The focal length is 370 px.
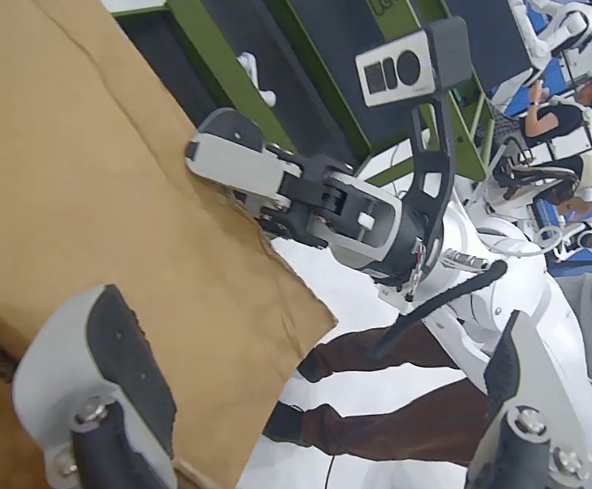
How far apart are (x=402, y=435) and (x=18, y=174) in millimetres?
889

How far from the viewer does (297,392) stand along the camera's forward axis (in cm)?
121.7

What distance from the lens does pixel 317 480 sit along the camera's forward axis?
1.16 m

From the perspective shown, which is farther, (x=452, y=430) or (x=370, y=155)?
(x=370, y=155)

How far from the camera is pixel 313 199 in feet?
0.64

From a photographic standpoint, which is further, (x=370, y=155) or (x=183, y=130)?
(x=370, y=155)

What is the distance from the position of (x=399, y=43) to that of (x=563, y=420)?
20.4cm

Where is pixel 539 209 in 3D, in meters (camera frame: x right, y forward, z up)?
(2.703, 4.003, 0.410)

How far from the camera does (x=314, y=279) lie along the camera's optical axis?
150.2 cm

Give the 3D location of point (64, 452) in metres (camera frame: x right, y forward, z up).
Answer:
(-0.051, 0.078, -0.045)

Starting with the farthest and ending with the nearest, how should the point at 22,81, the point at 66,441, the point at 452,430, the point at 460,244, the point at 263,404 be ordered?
1. the point at 452,430
2. the point at 460,244
3. the point at 263,404
4. the point at 22,81
5. the point at 66,441

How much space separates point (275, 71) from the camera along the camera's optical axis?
37.45 inches

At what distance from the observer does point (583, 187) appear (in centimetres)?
293.2

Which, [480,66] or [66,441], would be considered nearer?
[66,441]

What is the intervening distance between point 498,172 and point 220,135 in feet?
10.02

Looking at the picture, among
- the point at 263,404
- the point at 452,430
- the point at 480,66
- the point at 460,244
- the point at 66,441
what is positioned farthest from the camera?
the point at 480,66

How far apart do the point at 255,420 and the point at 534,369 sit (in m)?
0.14

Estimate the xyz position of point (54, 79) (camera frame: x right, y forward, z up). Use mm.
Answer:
(-101, 166, 69)

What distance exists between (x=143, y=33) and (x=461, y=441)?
129.8 cm

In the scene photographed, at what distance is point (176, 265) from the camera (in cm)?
17.7

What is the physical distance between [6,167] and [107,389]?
11.1 cm

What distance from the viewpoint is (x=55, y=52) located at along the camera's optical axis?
6.59 inches

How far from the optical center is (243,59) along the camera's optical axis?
0.82 metres
